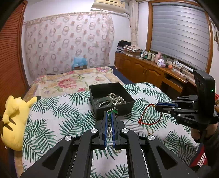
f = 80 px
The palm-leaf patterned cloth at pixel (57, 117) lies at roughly 243mm from the camera.
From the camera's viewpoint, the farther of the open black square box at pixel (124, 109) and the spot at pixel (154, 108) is the spot at pixel (154, 108).
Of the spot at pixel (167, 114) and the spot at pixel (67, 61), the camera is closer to the spot at pixel (167, 114).
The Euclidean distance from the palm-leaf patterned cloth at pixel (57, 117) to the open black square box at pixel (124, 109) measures 233mm.
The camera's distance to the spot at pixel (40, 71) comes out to 1505mm.
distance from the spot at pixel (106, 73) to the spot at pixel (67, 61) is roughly 1138mm
